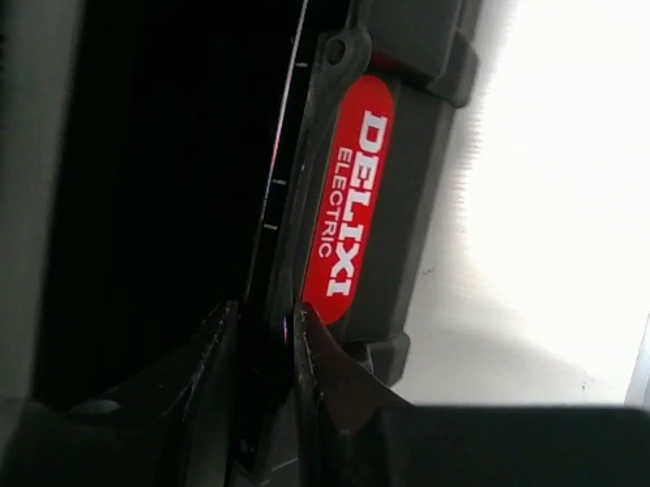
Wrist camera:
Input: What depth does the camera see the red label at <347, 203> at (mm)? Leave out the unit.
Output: 158
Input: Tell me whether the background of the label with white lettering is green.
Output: No, the label's background is red.
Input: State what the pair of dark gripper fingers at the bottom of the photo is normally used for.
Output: Gripping and holding objects
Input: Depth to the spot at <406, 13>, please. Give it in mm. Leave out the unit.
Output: 151
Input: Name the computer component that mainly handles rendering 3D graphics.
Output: The graphics processor (GPU)
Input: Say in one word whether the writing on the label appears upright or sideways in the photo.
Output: Sideways
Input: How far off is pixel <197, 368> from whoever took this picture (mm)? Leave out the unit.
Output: 92
